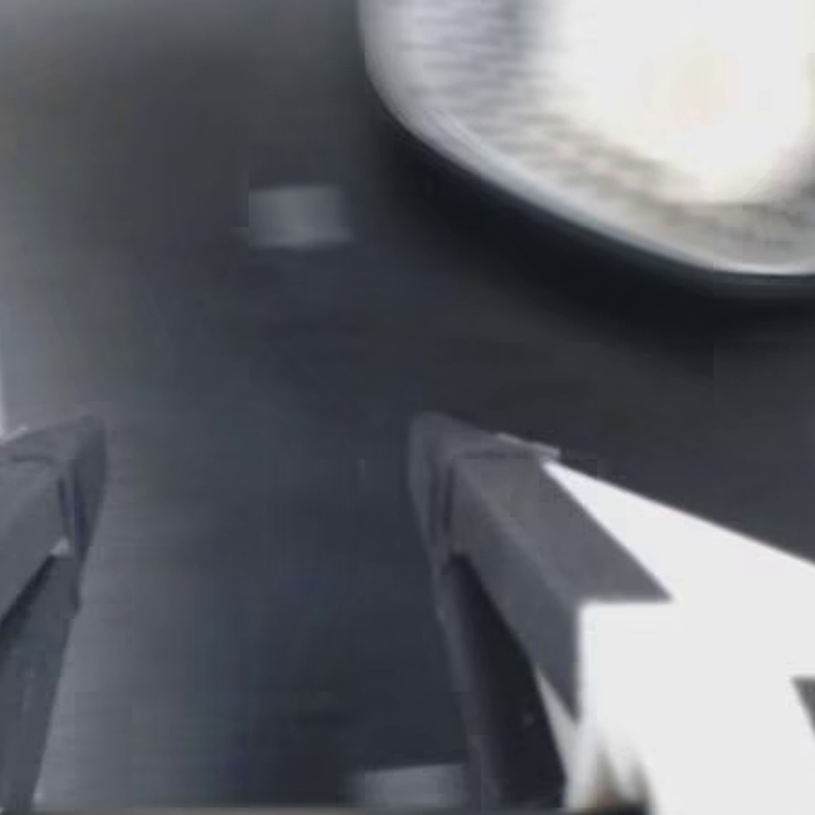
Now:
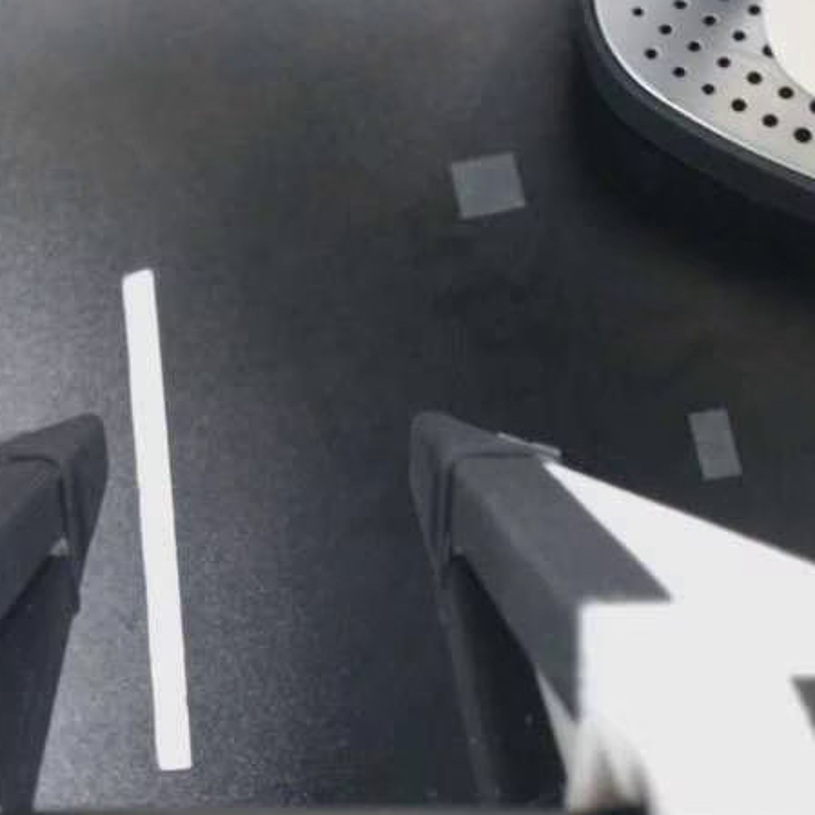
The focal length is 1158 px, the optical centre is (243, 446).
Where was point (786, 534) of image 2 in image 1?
hidden
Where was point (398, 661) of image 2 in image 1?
[254, 695]
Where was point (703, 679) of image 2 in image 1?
on the gripper
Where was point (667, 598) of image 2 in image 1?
on the gripper
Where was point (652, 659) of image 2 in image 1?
on the gripper
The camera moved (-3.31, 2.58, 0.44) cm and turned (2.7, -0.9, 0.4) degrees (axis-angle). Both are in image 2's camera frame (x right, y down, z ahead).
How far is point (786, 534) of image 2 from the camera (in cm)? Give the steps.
Match in image 1: hidden, so can't triangulate
Depth ≈ 30.5 cm
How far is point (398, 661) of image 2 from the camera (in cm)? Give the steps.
Match in image 1: (254, 695)
Lens distortion: small
Without the rotation = (254, 695) rotated by (-2.7, 0.9, -0.4) degrees = (274, 753)
Disparity in x = 274 − 398 = -124 px
Pixels from centre = 274 − 243 = 31 px
Depth = (focal length × move right − pixels from centre × move ahead) / disparity = (1158 × (-3.31) − 31 × 0.44) / (-124) = (-3832.98 − 13.64) / (-124) = -3846.62 / (-124) = 31.0 cm
